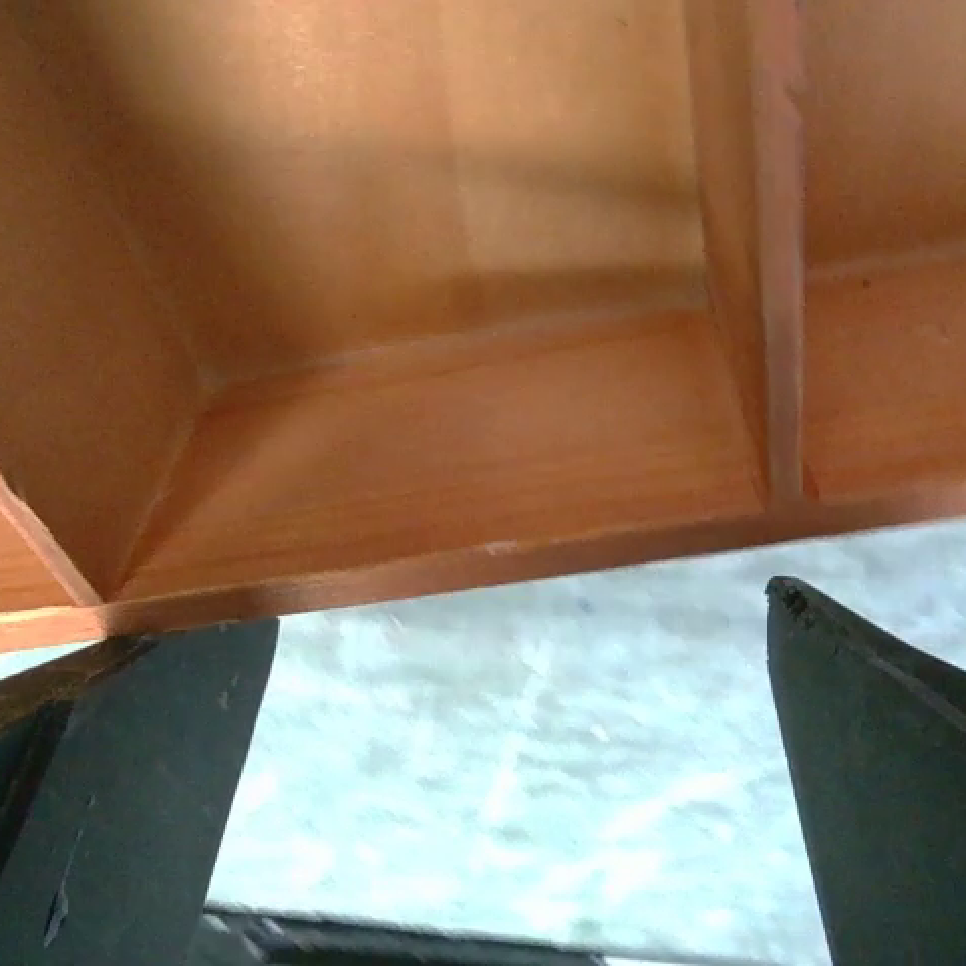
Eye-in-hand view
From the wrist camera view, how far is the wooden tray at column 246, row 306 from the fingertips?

About 62mm straight-line.

